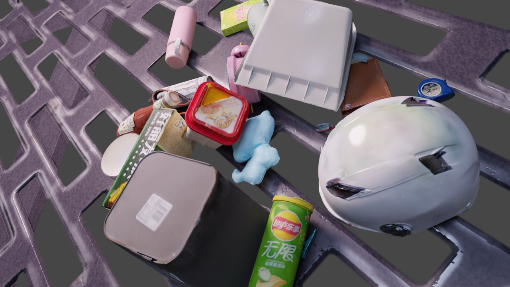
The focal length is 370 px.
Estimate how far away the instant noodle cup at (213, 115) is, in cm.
77.0
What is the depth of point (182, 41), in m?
0.995
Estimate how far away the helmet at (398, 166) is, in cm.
58.3
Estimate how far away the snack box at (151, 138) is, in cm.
77.8
